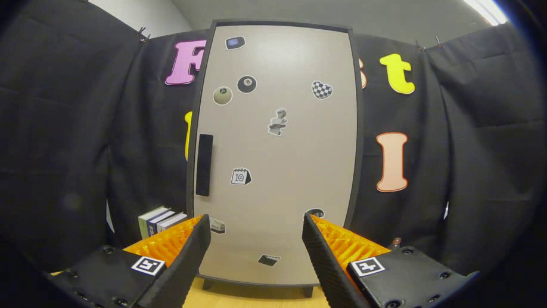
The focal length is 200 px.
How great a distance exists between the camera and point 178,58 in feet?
2.848

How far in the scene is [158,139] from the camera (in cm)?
84.0

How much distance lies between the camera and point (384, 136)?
0.815 m

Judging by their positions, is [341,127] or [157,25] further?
[157,25]

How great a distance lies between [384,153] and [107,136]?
4.689 ft

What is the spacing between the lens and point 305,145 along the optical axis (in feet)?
1.296

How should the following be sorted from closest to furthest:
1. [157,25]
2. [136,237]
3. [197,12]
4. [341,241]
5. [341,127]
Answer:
[341,241]
[341,127]
[136,237]
[157,25]
[197,12]

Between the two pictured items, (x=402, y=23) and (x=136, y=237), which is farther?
(x=402, y=23)

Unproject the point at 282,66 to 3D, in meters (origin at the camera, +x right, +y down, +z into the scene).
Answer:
(0.024, -0.222, 0.391)

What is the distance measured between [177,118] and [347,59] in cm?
79.1

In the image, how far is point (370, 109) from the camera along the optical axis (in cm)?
83.8

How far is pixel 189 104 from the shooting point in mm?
849

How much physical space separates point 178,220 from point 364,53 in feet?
4.048

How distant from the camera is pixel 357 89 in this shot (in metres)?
0.382

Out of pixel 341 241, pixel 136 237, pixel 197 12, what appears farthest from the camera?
pixel 197 12

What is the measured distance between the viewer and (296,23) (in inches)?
15.22

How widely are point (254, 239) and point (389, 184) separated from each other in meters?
0.718

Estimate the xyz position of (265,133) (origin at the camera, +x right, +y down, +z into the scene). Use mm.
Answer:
(-18, -47, 399)

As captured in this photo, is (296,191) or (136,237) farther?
(136,237)

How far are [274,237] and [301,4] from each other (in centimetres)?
260.8

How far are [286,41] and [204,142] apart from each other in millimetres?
328

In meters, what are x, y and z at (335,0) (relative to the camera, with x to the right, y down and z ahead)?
(0.778, -2.015, 1.496)

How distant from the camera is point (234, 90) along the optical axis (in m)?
0.399
